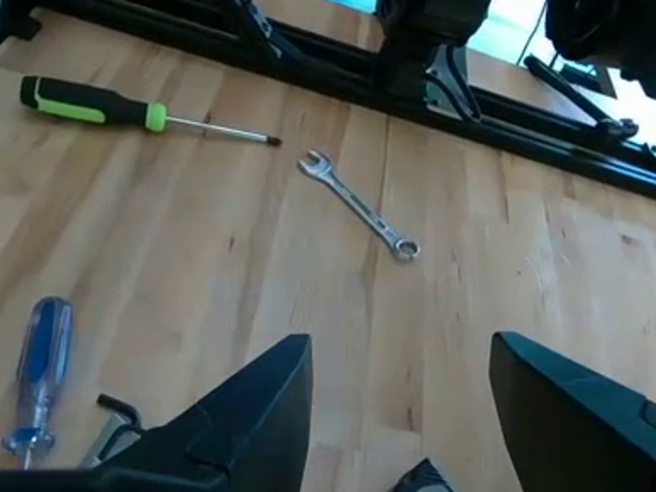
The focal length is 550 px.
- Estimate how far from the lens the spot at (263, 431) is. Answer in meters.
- ~0.070m.
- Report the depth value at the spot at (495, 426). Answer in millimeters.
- ~394mm.
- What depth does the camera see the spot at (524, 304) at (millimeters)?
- ~472mm.
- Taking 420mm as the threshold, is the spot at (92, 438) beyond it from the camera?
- No.
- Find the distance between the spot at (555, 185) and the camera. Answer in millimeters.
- ~589mm.
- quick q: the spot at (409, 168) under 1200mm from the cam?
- Yes.
